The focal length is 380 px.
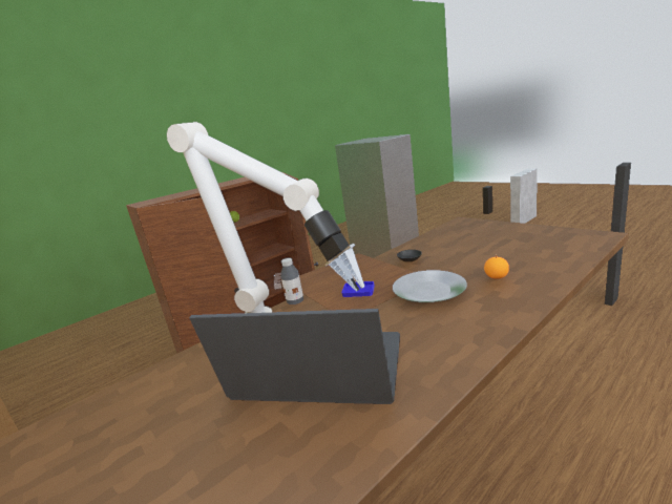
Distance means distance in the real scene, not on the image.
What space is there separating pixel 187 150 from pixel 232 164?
112 millimetres

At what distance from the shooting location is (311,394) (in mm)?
722

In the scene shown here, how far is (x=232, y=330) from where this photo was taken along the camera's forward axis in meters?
0.67

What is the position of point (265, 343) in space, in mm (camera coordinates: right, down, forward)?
(-126, 163, 675)

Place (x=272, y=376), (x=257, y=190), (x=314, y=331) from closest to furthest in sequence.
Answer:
1. (x=314, y=331)
2. (x=272, y=376)
3. (x=257, y=190)

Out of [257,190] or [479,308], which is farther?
[257,190]

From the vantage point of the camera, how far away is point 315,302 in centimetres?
113.8

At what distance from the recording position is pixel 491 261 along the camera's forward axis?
3.551 feet

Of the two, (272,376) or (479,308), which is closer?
(272,376)

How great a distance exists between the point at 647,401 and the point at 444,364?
50.13 inches

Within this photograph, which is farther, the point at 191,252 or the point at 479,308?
the point at 191,252

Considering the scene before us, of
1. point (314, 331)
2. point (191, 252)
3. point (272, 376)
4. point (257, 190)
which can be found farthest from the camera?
point (257, 190)

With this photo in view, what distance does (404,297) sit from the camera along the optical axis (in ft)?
3.41

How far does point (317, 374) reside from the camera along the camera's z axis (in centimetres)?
69.0

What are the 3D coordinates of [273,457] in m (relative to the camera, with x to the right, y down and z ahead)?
(-0.103, 0.338, 0.626)

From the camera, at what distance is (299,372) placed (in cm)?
69.6

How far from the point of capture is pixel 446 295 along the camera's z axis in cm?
104.2

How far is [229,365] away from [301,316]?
0.681 feet

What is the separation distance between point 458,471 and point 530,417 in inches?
15.75

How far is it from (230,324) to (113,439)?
0.34 m

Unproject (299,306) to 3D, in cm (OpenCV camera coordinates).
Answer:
(-10.8, 16.2, 113.5)

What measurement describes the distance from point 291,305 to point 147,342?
1.89 metres

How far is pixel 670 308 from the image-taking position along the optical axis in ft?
6.67
